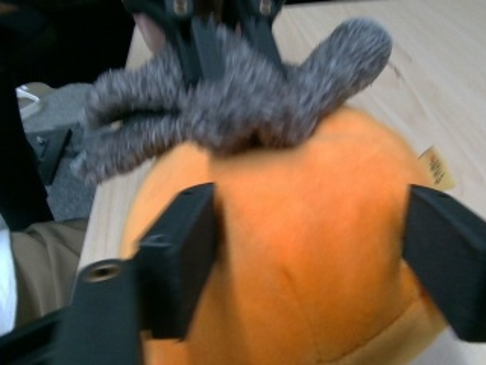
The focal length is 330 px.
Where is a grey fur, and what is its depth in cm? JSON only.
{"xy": [245, 110], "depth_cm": 10.2}
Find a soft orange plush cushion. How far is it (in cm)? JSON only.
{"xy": [315, 298], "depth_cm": 9.5}
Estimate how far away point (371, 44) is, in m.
0.119
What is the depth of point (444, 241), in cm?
7.4
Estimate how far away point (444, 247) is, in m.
0.074
